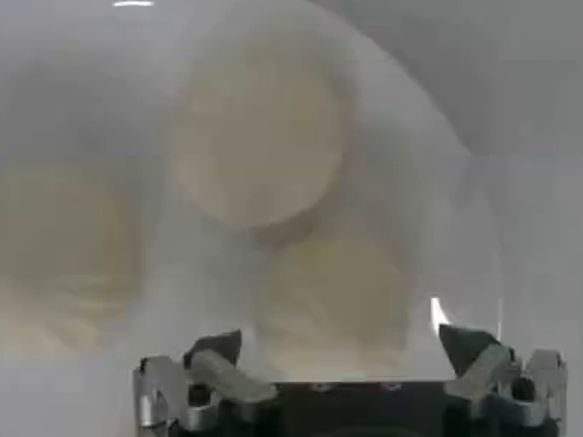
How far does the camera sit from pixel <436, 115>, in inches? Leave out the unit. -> 9.0
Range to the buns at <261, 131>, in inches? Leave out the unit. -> 9.0
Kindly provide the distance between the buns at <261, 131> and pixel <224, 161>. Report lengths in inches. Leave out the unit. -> 0.9
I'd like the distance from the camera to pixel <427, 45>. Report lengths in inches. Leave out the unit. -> 9.9
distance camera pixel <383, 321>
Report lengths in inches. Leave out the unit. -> 9.7
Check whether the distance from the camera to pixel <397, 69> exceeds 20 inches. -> No
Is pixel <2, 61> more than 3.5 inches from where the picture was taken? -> Yes
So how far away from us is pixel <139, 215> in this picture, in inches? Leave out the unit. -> 8.8
